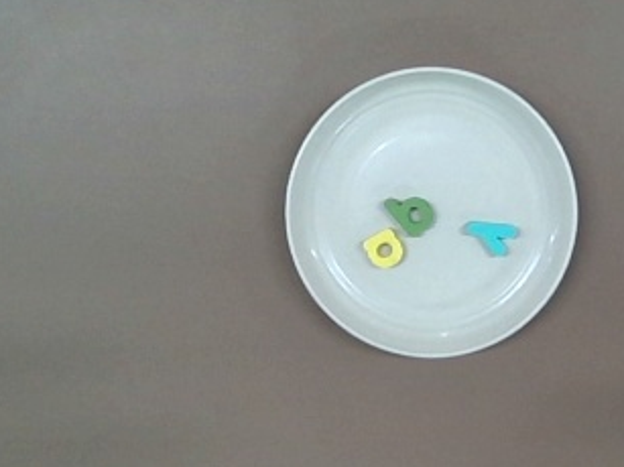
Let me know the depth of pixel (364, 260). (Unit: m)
Along the camera's viewing axis, pixel (364, 260) is 0.563 m out.
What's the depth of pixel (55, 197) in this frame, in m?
Pixel (55, 197) appears at a camera distance of 0.601 m.
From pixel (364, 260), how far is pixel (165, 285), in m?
Straight-line distance, pixel (364, 260) to pixel (165, 285): 0.148 m.
